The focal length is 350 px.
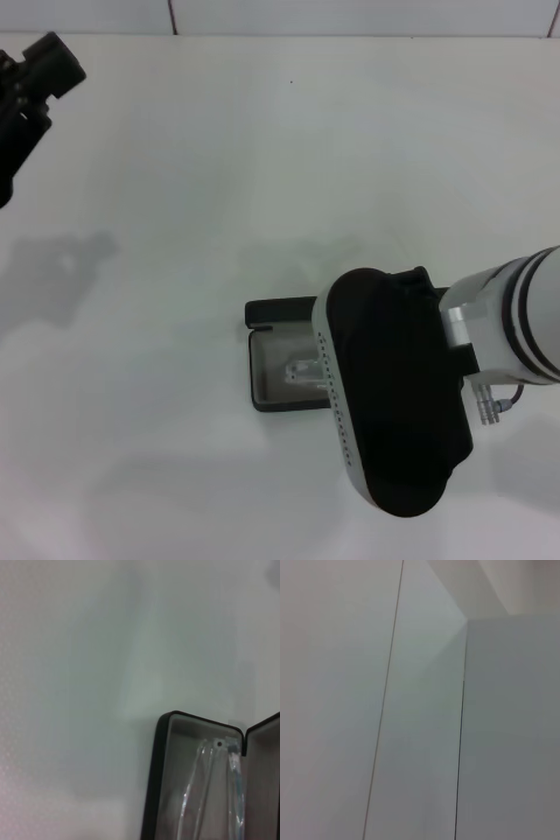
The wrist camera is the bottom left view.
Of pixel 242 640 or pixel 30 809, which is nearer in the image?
pixel 30 809

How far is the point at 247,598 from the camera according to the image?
0.974 feet

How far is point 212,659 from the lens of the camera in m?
0.270

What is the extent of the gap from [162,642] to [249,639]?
0.080 metres

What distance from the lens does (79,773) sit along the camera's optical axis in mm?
219

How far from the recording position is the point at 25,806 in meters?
0.205

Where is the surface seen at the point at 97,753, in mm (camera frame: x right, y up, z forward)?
(-27, -34, 225)

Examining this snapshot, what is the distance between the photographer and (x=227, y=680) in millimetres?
272

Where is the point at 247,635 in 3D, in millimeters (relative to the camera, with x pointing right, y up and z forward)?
(87, 53, 289)

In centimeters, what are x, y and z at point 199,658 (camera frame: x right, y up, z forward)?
(4.5, 3.1, 26.6)

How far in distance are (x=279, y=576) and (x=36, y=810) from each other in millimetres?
277

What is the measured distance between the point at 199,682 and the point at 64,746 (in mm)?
109

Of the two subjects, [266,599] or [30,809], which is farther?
[266,599]

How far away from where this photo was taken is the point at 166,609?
263 mm

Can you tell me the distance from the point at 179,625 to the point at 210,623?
2.8 centimetres

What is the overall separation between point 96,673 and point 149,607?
66mm

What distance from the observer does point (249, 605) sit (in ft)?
0.972

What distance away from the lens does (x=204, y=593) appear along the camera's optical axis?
0.279 meters

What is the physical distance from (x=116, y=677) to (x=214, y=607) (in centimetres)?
10.4

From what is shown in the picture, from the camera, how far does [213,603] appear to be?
0.922 ft
